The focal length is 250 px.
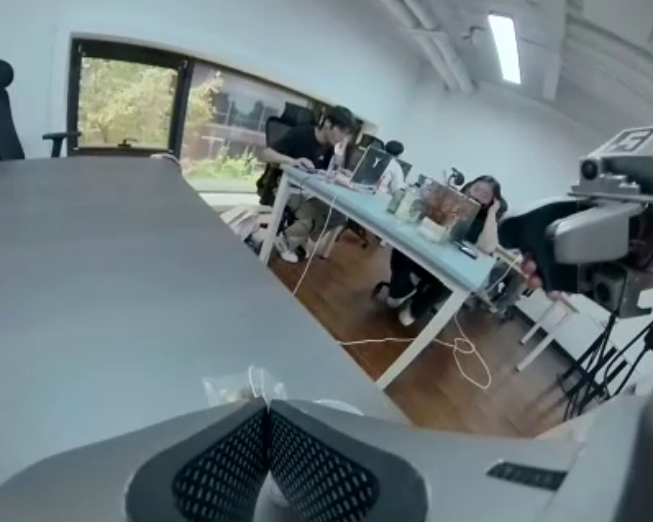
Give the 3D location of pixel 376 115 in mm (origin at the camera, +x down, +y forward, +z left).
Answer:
(-2013, 3259, -758)

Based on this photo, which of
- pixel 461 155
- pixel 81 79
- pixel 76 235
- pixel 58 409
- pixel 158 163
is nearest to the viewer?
pixel 58 409

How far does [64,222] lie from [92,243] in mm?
104

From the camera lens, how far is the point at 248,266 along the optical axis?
1.358 feet

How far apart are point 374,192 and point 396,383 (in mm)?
1163

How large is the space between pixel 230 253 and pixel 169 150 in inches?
78.00

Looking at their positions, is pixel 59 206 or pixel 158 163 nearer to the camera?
pixel 59 206

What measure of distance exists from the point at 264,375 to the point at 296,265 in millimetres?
1705

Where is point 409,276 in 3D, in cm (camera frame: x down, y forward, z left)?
(10.7, 177.0, -59.0)

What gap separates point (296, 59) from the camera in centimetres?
199.9

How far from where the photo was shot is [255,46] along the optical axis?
1.662 metres

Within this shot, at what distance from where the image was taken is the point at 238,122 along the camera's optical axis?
6.828 feet

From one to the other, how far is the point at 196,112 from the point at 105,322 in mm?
2207

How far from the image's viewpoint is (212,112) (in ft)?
6.058

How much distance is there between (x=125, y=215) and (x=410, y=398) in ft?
5.174

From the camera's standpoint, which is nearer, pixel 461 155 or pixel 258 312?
pixel 258 312

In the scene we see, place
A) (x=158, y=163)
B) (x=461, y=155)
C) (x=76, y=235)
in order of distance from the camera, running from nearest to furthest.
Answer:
(x=76, y=235) < (x=158, y=163) < (x=461, y=155)

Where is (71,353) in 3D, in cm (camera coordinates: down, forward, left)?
(9.3, 15.4, 24.8)

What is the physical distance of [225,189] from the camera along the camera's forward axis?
2350 millimetres

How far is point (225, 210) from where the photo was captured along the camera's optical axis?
2075 mm

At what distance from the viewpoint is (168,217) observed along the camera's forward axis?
0.445 metres

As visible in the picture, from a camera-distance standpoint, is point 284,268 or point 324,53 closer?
point 284,268

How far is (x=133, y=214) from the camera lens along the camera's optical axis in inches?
15.93
